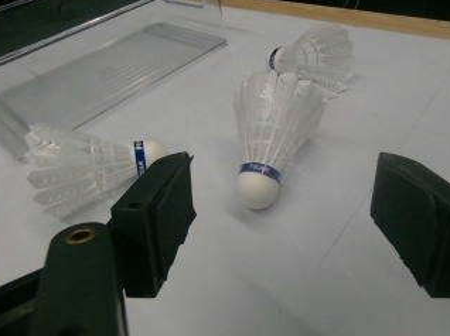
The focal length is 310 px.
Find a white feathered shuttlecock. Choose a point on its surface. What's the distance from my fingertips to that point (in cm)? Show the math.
Where the fingertips would meet: at (282, 184), depth ~ 11.2 cm
White feathered shuttlecock: at (278, 106), depth ~ 18.4 cm
Ahead = object depth - fingertip depth = 18.4 - 11.2 = 7.2 cm
Right of the fingertips ~ 0.3 cm
Down from the fingertips ~ -4.2 cm
Distance = sqrt(ahead**2 + right**2 + down**2) = sqrt(7.2**2 + 0.3**2 + (-4.2)**2) = 8.3 cm
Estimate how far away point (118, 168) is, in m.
0.198
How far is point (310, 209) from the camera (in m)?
0.184
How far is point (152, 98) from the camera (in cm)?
29.9
